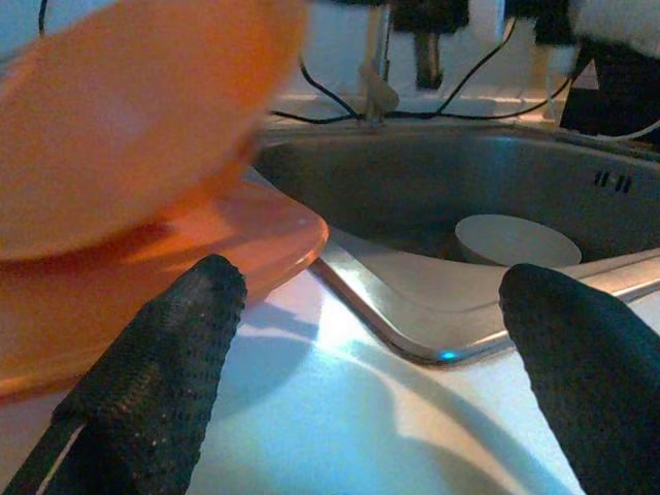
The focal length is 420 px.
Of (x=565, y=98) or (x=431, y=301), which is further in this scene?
(x=565, y=98)

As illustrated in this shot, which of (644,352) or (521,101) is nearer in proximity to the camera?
(644,352)

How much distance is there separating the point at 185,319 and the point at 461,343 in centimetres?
10.4

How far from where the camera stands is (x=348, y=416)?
0.121 m

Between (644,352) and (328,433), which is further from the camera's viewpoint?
(328,433)

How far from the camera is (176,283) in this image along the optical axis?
8.3 cm

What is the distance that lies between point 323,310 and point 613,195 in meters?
0.542

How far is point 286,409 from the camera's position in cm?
12.2

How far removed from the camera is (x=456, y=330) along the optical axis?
0.500 ft

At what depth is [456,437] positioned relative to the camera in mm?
117

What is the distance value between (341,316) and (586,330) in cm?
10.1

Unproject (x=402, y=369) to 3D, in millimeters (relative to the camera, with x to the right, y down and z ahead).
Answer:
(23, 39, 139)

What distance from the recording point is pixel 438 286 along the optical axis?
0.187 meters

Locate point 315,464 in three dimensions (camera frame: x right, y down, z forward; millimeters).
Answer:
(-5, 55, 107)

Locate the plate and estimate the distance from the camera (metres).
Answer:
[156,267], 0.167 metres

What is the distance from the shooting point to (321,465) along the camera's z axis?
106 millimetres

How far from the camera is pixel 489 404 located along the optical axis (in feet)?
0.419

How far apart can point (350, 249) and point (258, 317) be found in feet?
0.235

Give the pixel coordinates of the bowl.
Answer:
(134, 112)
